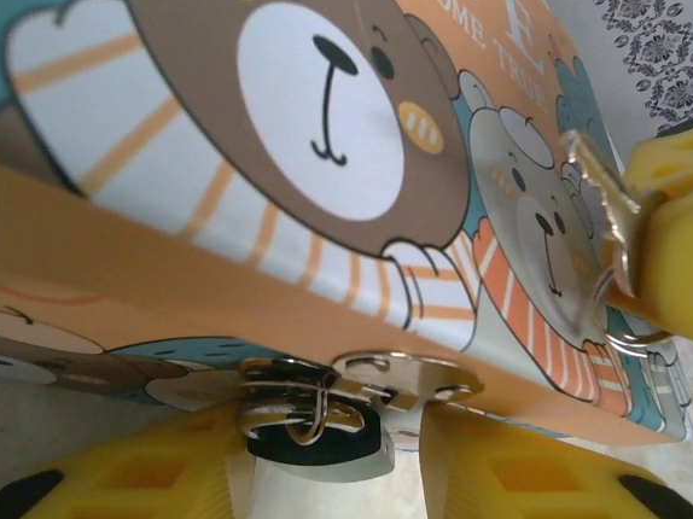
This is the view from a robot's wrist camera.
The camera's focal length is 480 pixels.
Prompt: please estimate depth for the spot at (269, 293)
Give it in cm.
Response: About 4.4 cm.

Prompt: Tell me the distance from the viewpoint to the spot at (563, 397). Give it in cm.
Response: About 6.8 cm.

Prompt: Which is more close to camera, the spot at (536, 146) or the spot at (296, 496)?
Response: The spot at (536, 146).

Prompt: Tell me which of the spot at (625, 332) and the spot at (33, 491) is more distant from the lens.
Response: The spot at (625, 332).

